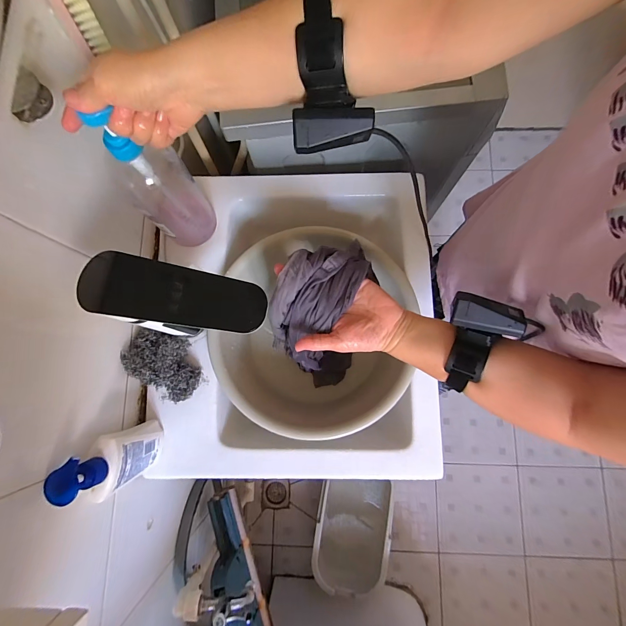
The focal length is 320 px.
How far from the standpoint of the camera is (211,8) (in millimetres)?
676

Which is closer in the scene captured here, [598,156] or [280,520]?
[598,156]

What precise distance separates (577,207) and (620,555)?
160.8cm

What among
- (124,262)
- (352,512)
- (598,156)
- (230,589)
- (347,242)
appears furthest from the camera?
(352,512)

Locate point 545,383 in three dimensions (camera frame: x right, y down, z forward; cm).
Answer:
(21.6, 6.6, 29.4)

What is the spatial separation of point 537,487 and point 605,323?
4.487 feet

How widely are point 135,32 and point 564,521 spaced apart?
1.820 meters

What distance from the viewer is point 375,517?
107.8 cm

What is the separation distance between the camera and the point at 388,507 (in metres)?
1.101

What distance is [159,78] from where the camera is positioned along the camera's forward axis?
258 mm

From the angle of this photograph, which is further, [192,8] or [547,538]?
[547,538]

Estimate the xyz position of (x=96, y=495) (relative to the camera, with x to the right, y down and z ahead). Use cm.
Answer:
(-25.1, 21.2, 36.7)

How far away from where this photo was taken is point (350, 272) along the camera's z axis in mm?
386

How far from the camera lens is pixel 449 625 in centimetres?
116.5

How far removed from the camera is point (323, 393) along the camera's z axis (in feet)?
1.903

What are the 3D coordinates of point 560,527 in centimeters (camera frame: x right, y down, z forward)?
(91.7, 79.5, 117.4)

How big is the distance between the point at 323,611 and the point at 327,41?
1.318 metres

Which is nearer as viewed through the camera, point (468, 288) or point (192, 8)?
point (468, 288)

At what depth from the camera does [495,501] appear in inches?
46.17

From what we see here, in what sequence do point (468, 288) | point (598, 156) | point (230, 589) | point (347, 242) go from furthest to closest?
point (230, 589)
point (347, 242)
point (468, 288)
point (598, 156)

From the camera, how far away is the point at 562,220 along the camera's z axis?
9.25 inches

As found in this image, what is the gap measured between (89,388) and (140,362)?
6.6 centimetres

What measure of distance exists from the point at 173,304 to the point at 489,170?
4.668ft
